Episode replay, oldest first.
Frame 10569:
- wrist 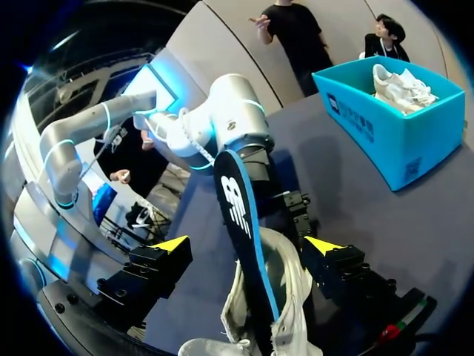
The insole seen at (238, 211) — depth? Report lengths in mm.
131 mm

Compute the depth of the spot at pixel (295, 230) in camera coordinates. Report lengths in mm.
195 mm

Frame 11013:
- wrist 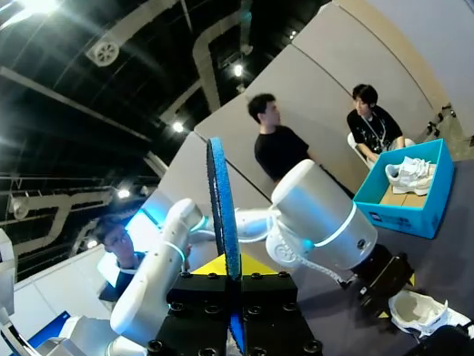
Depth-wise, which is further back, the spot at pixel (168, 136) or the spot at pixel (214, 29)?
The spot at pixel (168, 136)

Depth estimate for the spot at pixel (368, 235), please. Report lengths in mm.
239 mm

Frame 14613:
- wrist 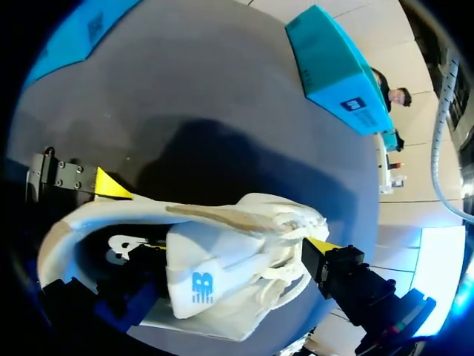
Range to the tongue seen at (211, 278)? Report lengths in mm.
70 mm

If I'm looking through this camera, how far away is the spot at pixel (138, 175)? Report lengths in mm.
130 mm

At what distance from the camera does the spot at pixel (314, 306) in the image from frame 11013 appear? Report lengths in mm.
571 mm

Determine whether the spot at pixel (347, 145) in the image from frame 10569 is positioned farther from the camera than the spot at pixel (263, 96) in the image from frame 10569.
No

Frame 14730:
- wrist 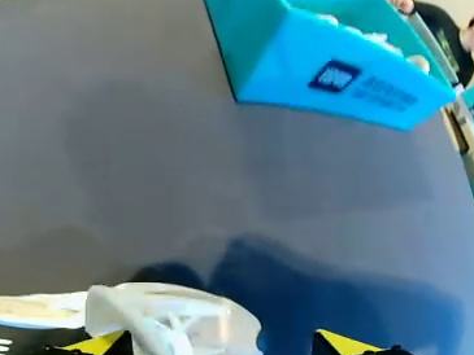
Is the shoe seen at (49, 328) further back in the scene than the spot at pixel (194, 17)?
No

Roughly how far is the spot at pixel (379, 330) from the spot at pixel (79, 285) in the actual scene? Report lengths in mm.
340 mm

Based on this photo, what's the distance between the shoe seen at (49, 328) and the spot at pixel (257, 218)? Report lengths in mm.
221 mm

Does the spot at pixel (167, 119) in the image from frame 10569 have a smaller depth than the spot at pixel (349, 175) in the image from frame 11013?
Yes

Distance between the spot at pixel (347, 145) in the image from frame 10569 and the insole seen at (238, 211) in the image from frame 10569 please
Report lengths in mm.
319 mm

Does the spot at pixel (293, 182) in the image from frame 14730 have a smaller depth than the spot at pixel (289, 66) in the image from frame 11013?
Yes

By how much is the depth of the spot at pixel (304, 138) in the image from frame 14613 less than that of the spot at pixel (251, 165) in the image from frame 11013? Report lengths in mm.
1427 mm

